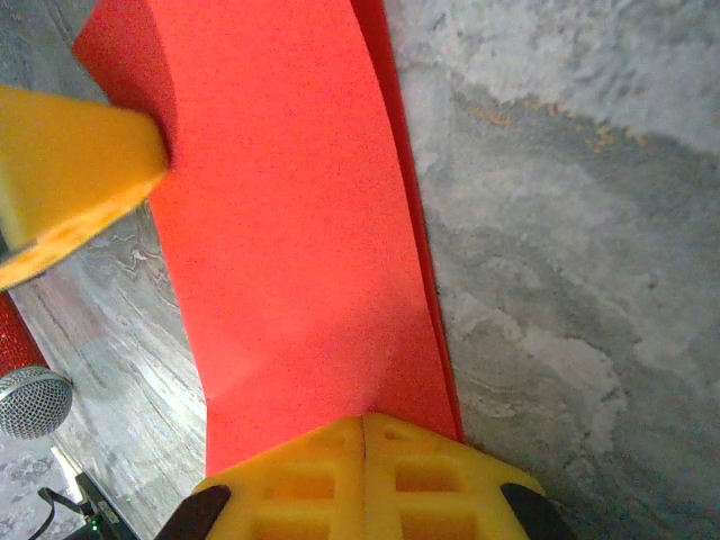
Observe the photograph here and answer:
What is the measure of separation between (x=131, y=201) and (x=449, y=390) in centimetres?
9.8

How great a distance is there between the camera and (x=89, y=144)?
0.325ft

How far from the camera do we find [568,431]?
62 mm

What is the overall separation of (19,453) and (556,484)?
79.0 centimetres

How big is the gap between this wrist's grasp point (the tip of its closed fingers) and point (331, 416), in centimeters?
1.0

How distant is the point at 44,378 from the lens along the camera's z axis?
0.324 m

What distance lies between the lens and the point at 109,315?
0.669 feet

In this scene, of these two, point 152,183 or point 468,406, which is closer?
point 468,406

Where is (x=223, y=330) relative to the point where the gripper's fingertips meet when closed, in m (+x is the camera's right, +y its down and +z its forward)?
(-0.039, -0.019, 0.029)

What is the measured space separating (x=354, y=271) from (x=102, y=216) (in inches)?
3.07

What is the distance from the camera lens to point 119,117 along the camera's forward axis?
10.3cm

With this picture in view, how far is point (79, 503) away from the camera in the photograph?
0.488m

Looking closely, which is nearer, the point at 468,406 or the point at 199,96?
the point at 468,406

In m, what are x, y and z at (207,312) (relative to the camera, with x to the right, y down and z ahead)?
(-0.044, 0.012, 0.125)

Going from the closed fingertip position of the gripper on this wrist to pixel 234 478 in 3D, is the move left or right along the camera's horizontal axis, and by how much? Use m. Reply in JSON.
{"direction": "left", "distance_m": 0.020}

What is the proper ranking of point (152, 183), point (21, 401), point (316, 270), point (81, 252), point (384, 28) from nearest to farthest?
point (384, 28) < point (316, 270) < point (152, 183) < point (81, 252) < point (21, 401)

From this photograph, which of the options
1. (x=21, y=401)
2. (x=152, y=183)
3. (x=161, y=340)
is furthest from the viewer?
(x=21, y=401)

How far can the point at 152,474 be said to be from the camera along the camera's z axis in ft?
0.832

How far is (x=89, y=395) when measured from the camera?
0.307 metres

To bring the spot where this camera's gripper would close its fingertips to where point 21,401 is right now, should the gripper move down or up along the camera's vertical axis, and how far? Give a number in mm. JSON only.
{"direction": "down", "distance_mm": 58}

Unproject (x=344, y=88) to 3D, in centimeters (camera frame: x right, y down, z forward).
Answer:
(-0.3, -2.8, 6.8)

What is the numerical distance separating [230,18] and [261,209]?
36 millimetres

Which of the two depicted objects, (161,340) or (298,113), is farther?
(161,340)

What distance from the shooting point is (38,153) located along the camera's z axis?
0.092 m

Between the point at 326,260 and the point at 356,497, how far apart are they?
0.134 feet

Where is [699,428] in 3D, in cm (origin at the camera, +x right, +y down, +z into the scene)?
(3.9, 1.8, 5.1)

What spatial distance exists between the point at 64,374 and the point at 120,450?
0.102 meters
